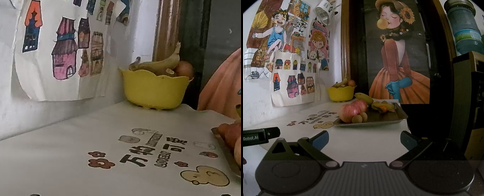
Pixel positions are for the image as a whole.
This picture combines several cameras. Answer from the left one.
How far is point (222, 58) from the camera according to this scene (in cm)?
101.3

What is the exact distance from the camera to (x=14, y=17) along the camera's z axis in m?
0.331

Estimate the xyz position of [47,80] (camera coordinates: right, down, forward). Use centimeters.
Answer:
(-11.7, -3.0, 41.8)

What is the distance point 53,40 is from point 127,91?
35.2cm

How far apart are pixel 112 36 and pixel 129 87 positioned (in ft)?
0.478

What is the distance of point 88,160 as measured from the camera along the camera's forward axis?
0.302 meters

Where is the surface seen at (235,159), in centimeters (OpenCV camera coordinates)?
(15.1, 7.8, 31.8)

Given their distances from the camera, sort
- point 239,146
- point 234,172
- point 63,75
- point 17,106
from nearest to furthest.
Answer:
point 234,172, point 239,146, point 17,106, point 63,75

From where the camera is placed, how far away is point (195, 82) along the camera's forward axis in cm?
105.7

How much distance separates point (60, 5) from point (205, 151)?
1.113 ft

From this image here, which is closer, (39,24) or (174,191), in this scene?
(174,191)

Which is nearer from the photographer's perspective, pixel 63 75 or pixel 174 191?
pixel 174 191

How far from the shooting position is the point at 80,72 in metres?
0.519

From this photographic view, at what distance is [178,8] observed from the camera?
2.772 ft

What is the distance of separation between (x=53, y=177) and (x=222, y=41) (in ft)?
3.109

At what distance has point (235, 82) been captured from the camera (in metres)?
1.003

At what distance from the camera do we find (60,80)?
18.05 inches

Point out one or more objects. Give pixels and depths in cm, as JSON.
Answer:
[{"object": "yellow bowl", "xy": [154, 90], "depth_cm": 69.5}, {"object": "white table", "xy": [63, 172], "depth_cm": 26.0}]
